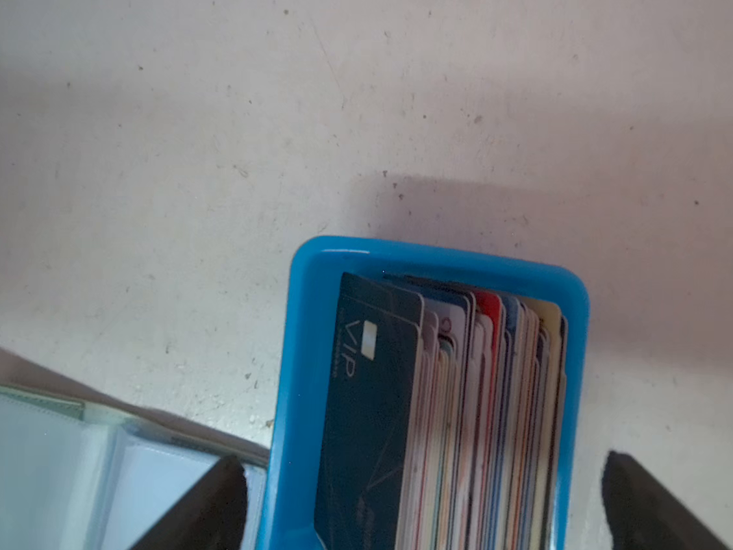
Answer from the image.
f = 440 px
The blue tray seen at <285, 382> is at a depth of 14.8 centimeters.
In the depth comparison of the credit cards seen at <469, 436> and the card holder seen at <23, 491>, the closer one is the credit cards.
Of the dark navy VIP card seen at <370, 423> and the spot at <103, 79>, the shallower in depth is the dark navy VIP card seen at <370, 423>.
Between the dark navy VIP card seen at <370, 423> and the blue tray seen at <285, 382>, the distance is 3.0 centimeters.
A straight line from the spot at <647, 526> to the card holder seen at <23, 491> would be 24.3 centimeters long.
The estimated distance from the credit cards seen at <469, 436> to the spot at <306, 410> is 5.7 centimeters.
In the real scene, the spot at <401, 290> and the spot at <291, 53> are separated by 11.3 centimeters, point to point.
